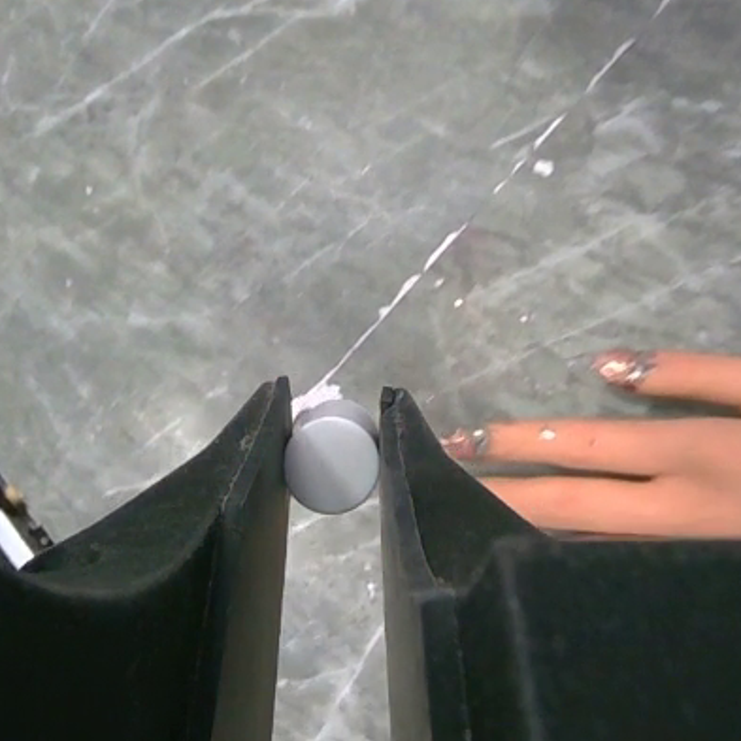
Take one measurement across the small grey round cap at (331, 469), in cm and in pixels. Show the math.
Real span ~ 1.7 cm
Opposite edges: (331, 402), (331, 513)
Span in pixels = 513 - 402 = 111 px
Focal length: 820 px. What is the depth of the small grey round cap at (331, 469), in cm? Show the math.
Distance = focal length * real span / span in pixels = 820 * 1.7 / 111 = 12.6 cm
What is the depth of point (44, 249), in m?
0.39
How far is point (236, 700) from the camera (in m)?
0.08
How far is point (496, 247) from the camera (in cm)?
32.2
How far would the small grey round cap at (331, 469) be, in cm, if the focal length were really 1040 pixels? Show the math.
Distance = focal length * real span / span in pixels = 1040 * 1.7 / 111 = 15.9 cm
